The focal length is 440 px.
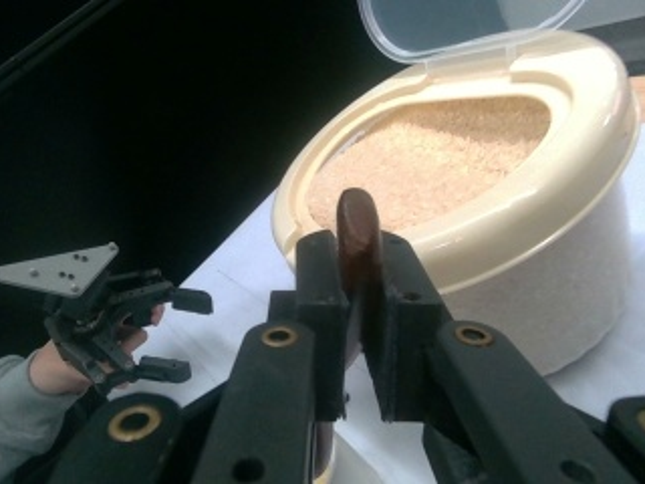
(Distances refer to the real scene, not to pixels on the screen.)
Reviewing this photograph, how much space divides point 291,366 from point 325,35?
4.917 ft

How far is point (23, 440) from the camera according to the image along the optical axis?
0.405m

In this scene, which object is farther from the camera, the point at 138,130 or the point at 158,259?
the point at 158,259

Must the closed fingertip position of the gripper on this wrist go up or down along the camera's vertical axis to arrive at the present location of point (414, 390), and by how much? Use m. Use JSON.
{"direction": "down", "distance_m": 0.021}

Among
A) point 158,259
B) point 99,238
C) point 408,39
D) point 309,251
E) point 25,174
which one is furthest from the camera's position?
point 158,259

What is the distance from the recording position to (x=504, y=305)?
20.9cm

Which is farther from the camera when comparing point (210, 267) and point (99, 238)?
point (99, 238)

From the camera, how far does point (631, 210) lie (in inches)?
12.52

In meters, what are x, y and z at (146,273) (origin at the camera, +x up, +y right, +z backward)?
(-0.031, -0.175, -0.430)

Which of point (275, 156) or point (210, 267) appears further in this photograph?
point (275, 156)

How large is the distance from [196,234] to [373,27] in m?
1.059

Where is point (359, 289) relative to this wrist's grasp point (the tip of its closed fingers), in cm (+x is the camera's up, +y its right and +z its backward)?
(-0.3, 0.2, 2.1)

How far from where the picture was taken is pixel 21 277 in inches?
12.90

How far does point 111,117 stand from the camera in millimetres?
1084

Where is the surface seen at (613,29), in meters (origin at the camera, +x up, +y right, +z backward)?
(0.808, 1.104, -1.682)

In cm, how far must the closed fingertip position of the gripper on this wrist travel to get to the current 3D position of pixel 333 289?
2.9

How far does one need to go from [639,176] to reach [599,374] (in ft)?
0.548

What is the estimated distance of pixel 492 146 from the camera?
258 mm

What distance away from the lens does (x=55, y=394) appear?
1.330ft

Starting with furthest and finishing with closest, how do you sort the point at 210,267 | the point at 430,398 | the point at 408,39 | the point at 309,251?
the point at 210,267 > the point at 408,39 > the point at 309,251 > the point at 430,398

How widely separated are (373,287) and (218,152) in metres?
1.249

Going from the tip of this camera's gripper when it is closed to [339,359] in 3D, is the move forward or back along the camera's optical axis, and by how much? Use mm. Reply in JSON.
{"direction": "back", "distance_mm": 32}

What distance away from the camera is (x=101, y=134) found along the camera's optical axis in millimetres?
1077

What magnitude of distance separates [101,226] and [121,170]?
15.6 cm

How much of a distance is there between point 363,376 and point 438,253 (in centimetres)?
19.3

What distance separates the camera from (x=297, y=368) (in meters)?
0.064

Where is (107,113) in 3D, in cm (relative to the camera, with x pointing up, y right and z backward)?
(32.1, -53.8, -107.6)
